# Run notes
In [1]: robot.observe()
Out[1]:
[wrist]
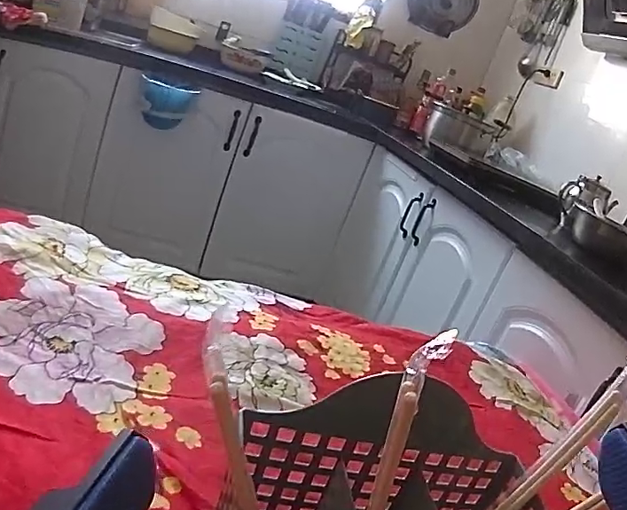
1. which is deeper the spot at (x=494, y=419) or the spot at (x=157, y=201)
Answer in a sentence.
Looking at the spot at (x=494, y=419) and the spot at (x=157, y=201), the one further back is the spot at (x=157, y=201).
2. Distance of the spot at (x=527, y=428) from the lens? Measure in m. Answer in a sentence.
The z-distance from the camera to the spot at (x=527, y=428) is 0.57 m.
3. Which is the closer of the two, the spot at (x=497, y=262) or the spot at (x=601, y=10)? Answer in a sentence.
Weighing the spot at (x=497, y=262) against the spot at (x=601, y=10) for camera distance, the nearer is the spot at (x=497, y=262).
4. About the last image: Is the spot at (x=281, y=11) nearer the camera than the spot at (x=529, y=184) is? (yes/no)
no
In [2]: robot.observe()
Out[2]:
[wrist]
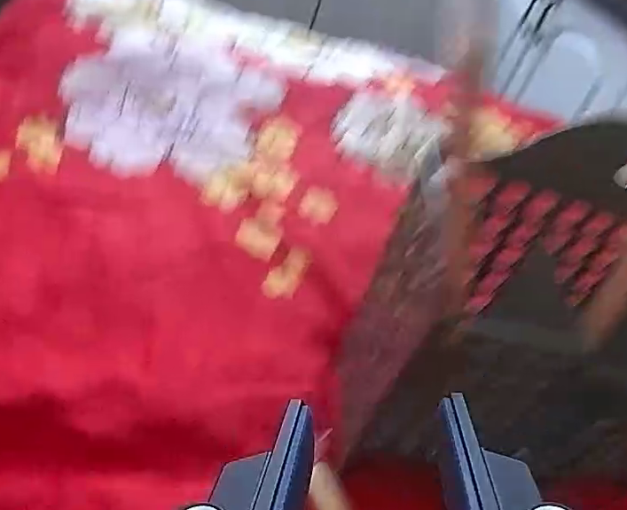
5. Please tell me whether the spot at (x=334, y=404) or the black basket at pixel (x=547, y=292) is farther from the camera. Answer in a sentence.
Of the spot at (x=334, y=404) and the black basket at pixel (x=547, y=292), the one farther from the camera is the spot at (x=334, y=404).
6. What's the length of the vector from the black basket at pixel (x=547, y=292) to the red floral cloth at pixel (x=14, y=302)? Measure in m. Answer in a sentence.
Going straight from the black basket at pixel (x=547, y=292) to the red floral cloth at pixel (x=14, y=302) covers 0.23 m.
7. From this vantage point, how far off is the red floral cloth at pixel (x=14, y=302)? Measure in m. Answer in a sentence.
The z-distance from the camera to the red floral cloth at pixel (x=14, y=302) is 0.23 m.
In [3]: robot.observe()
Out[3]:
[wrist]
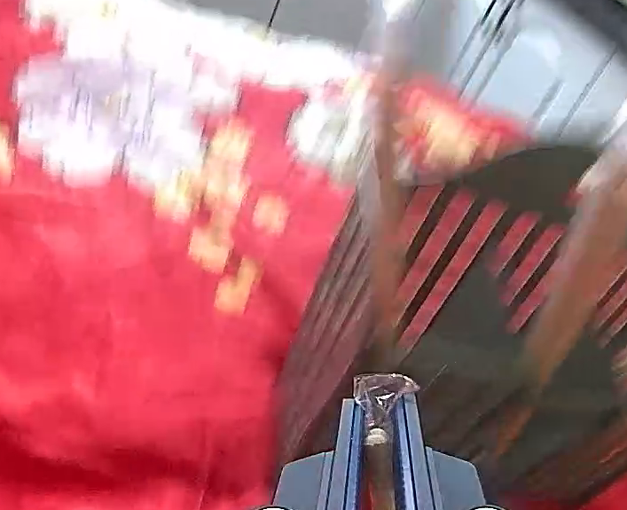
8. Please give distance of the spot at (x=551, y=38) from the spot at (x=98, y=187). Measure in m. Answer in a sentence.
As the crow flies, the spot at (x=551, y=38) to the spot at (x=98, y=187) is 0.96 m.
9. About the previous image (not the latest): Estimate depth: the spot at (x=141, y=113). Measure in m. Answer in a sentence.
The z-distance from the camera to the spot at (x=141, y=113) is 0.36 m.
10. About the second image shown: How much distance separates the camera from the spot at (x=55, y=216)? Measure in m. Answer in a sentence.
From where the picture was taken, the spot at (x=55, y=216) is about 0.27 m away.
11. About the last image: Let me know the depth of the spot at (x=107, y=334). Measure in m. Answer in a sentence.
Measured from the camera, the spot at (x=107, y=334) is 0.24 m away.
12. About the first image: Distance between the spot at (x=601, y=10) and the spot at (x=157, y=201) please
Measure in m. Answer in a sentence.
The spot at (x=601, y=10) and the spot at (x=157, y=201) sit about 1.54 m from each other.
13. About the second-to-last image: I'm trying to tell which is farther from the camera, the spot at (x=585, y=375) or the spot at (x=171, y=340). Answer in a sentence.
Checking the spot at (x=585, y=375) against the spot at (x=171, y=340), the farther from the camera turns out to be the spot at (x=171, y=340).
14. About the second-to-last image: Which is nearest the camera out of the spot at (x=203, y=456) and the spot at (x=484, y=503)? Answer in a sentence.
Of the spot at (x=203, y=456) and the spot at (x=484, y=503), nearest the camera position is the spot at (x=484, y=503).
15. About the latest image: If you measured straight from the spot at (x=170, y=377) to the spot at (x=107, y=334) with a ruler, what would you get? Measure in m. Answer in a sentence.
The straight-line distance between the spot at (x=170, y=377) and the spot at (x=107, y=334) is 0.04 m.
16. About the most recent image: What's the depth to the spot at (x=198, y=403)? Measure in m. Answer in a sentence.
From where the picture was taken, the spot at (x=198, y=403) is about 0.23 m away.
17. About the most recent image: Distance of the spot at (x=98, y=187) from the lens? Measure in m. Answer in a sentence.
The spot at (x=98, y=187) is at a depth of 0.30 m.
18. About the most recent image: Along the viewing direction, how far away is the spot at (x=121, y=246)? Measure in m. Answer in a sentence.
The depth of the spot at (x=121, y=246) is 0.28 m.
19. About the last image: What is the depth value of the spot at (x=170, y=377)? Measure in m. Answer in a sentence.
The distance between the lens and the spot at (x=170, y=377) is 0.23 m.
